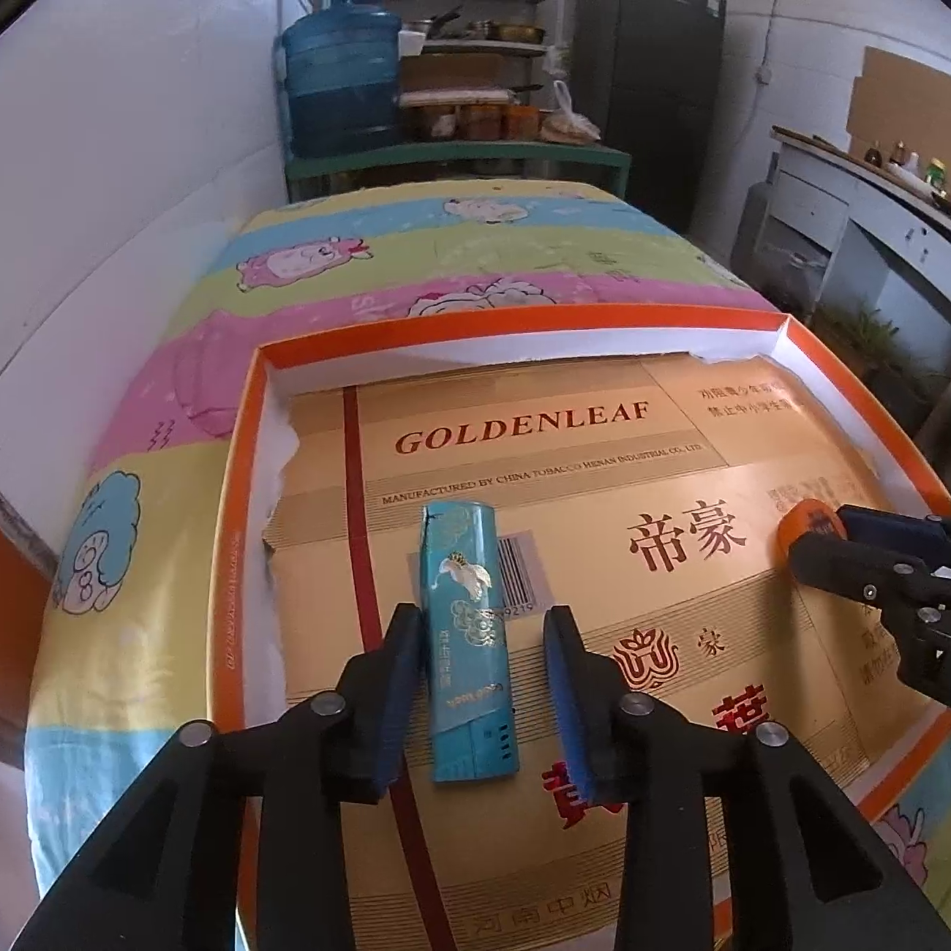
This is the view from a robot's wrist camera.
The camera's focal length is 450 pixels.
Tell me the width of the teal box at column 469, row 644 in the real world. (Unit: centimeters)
2.0 centimeters
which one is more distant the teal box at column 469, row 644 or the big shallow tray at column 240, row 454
The big shallow tray
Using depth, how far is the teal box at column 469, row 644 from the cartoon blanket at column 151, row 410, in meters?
0.214 meters
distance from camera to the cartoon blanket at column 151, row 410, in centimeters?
19.3 centimeters
